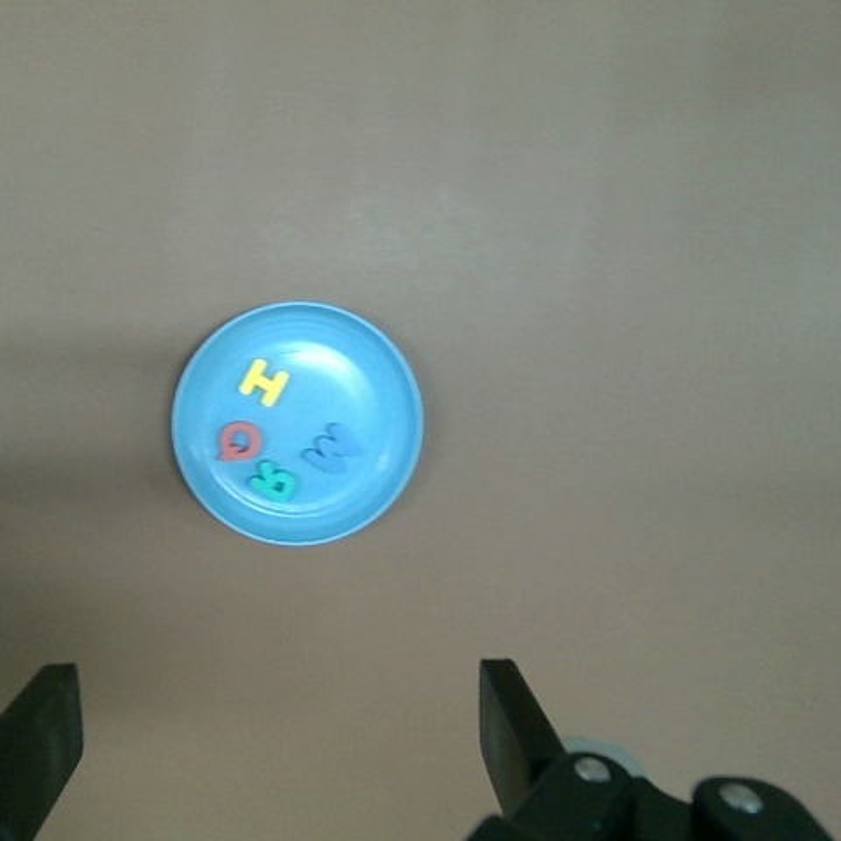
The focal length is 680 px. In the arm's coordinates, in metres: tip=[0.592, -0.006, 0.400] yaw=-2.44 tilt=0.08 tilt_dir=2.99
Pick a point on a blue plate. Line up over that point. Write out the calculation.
Blue plate: at (296, 421)
Spot straight below the gripper: (282, 411)
Error right in the image ≈ 0.012 m
Error up in the image ≈ -0.009 m
Image right, in the arm's axes = (cos(yaw), sin(yaw)) = (cos(-2.44), sin(-2.44)) = (-0.764, -0.645)
Image up, in the arm's axes = (-sin(yaw), cos(yaw)) = (0.645, -0.764)
Move = error right * image right + error up * image up = 0.012 * (-0.764, -0.645) + (-0.009) * (0.645, -0.764) = (-0.015, -0.001) m
Target = tip + move = (0.592, -0.006) + (-0.015, -0.001) = (0.577, -0.007) m
Length of the move = sqrt((-0.015)^2 + (-0.001)^2) = 0.015 m
Already lined up (within 0.02 m)? 0.015 < 0.02, so yes
